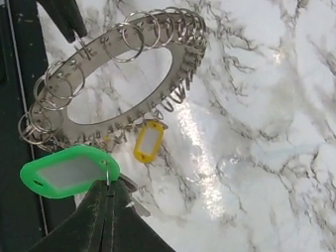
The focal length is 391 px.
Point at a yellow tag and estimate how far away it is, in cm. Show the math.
Position in the image: (149, 141)
Edges: (142, 161), (155, 120)
Apparent size = √((155 - 142)² + (161 - 120)²) = 43 px
True size ≈ 4.5 cm
Depth = focal length × true size / apparent size = 391 × 4.5 / 43 = 40.9 cm
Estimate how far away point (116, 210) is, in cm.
10.9
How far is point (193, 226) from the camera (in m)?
0.374
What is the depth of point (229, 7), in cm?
44.6
